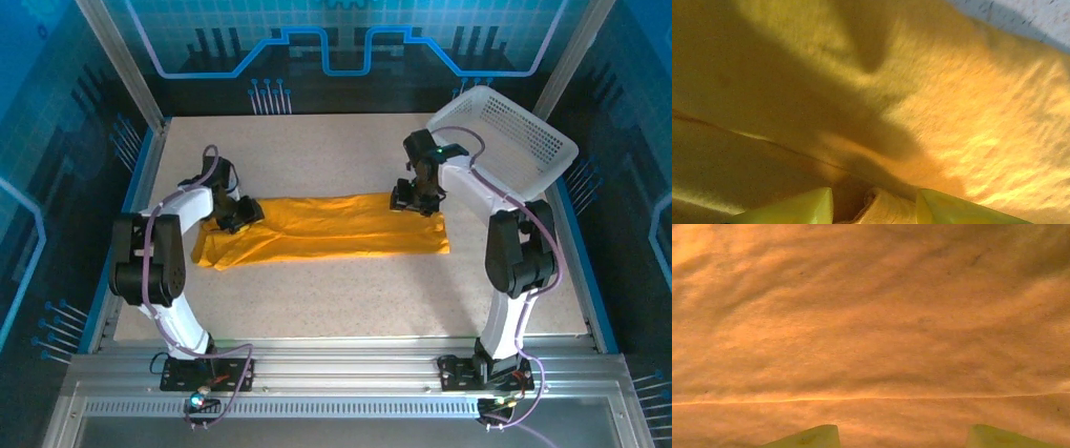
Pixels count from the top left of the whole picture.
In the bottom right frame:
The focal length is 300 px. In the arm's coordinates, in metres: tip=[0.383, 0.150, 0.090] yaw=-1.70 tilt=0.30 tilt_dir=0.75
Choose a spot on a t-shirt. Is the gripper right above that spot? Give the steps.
T-shirt: at (897, 294)
Going straight down, the gripper lands at: (933, 353)
Error right in the picture ≈ -0.019 m
Error up in the picture ≈ 0.033 m
Picture right, in the arm's axes = (cos(yaw), sin(yaw)) = (cos(-1.70), sin(-1.70)) = (-0.129, -0.992)
Picture up, in the arm's axes = (-sin(yaw), cos(yaw)) = (0.992, -0.129)
Move = error right × picture right + error up × picture up = -0.019 × (-0.129, -0.992) + 0.033 × (0.992, -0.129) = (0.035, 0.015) m
Goal = tip + move = (0.383, 0.150) + (0.035, 0.015) = (0.418, 0.165) m
Length of the move = √(0.035² + 0.015²) = 0.038 m
Lined up (within 0.02 m)? 0.038 ≥ 0.02, so no
